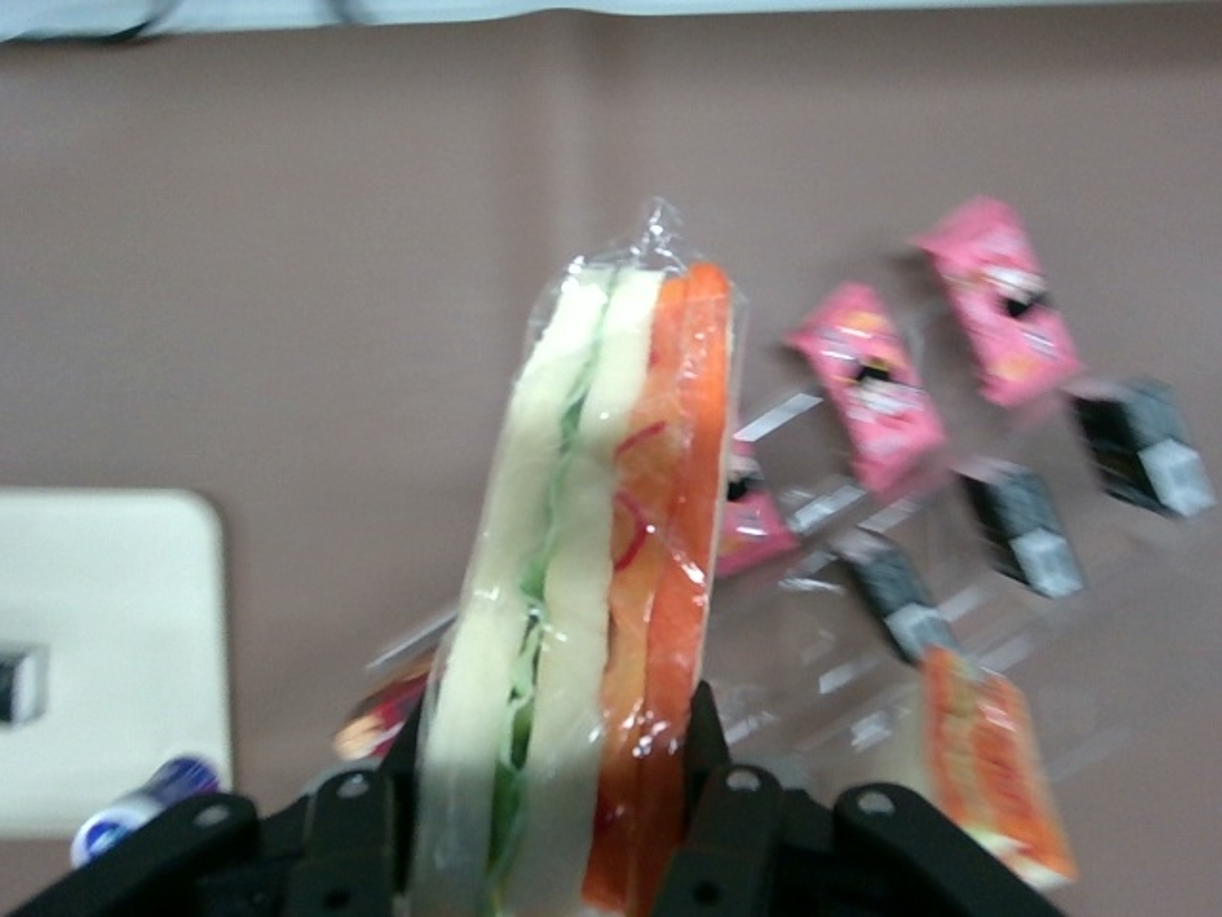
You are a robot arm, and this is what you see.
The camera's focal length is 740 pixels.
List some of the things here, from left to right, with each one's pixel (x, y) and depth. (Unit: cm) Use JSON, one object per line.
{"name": "small black box", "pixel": [23, 667], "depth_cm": 55.1}
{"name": "white plastic board", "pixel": [123, 589], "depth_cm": 56.1}
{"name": "pink candy packet", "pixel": [753, 532], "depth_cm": 48.0}
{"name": "pink candy packet", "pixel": [850, 341], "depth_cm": 46.6}
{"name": "small black box", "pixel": [884, 577], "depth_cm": 39.9}
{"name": "pink candy packet", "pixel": [990, 270], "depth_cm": 46.0}
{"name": "small black box", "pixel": [1014, 511], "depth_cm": 39.4}
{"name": "small black box", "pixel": [1137, 436], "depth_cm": 39.0}

